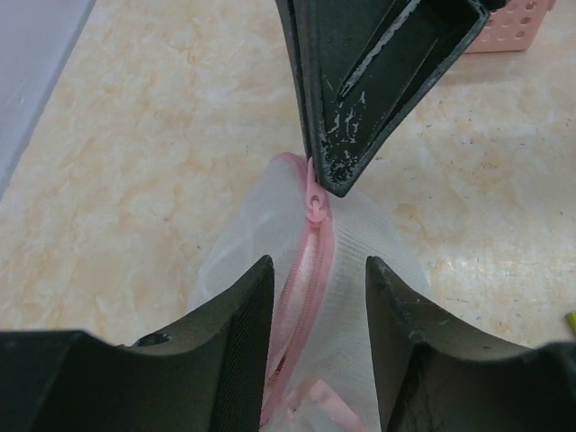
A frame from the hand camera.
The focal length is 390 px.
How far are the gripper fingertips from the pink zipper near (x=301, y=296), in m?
0.014 meters
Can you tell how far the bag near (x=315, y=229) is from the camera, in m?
0.153 meters
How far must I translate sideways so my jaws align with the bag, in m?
left 0.002 meters
